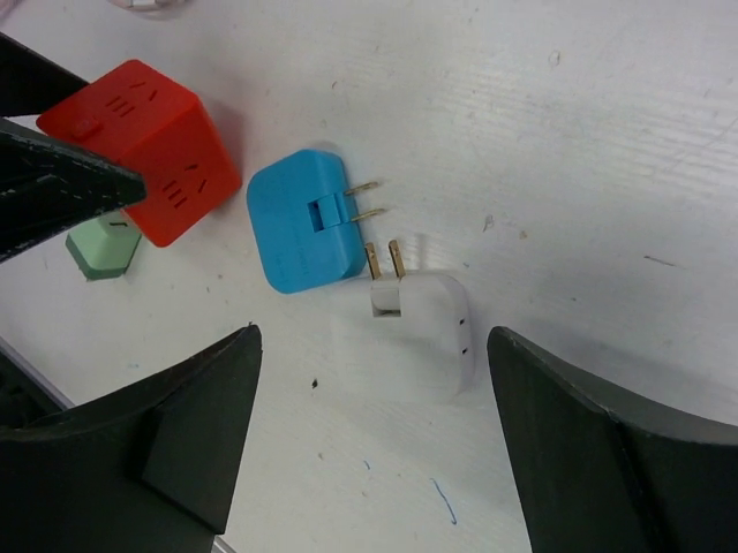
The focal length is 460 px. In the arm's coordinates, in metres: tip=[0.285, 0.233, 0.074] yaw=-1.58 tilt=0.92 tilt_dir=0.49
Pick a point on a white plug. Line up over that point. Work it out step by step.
White plug: at (404, 348)
Going straight down, the gripper lands at: (438, 315)
Offset right in the picture ≈ -0.017 m
Offset up in the picture ≈ -0.016 m
Picture right, in the arm's axes = (cos(yaw), sin(yaw)) = (cos(-1.58), sin(-1.58)) = (-0.009, -1.000)
Picture up, in the arm's axes = (-sin(yaw), cos(yaw)) = (1.000, -0.009)
Move = offset right × picture right + offset up × picture up = -0.017 × (-0.009, -1.000) + (-0.016) × (1.000, -0.009) = (-0.016, 0.017) m
New position = tip + move = (0.285, 0.233) + (-0.016, 0.017) = (0.269, 0.250) m
Length of the move = √((-0.016)² + 0.017²) = 0.023 m
Lined up before moving (within 0.02 m)? 0.023 ≥ 0.02, so no
